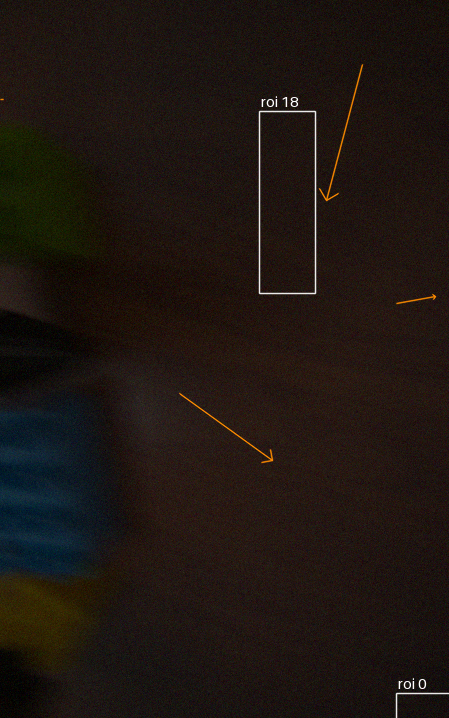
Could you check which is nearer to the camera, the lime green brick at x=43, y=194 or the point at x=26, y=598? the lime green brick at x=43, y=194
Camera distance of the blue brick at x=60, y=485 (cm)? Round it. 8 cm
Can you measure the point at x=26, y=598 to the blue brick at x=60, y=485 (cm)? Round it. 6 cm
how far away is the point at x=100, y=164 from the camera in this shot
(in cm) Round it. 8 cm
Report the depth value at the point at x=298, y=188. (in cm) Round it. 7 cm
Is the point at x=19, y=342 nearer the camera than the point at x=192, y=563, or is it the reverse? the point at x=19, y=342
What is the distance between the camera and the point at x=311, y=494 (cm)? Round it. 9 cm
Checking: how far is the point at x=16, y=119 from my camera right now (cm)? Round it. 8 cm
